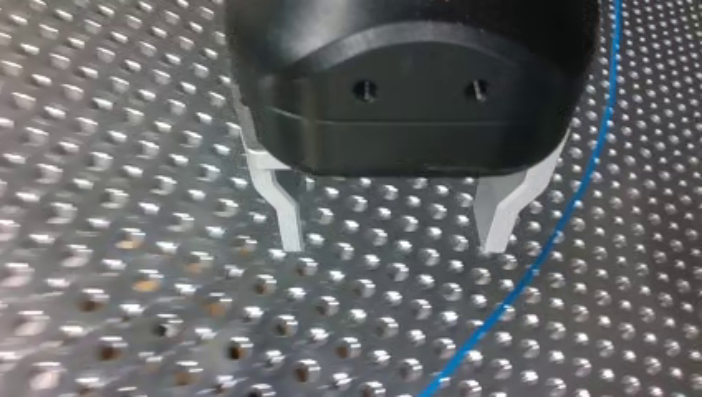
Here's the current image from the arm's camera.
Question: what depth is point <139, 28> at
Answer: 26.1 cm

Question: what depth is point <110, 310> at
Answer: 18.7 cm

Question: what depth is point <244, 176> at
Answer: 23.5 cm

Question: what depth is point <654, 106> at
Answer: 38.4 cm

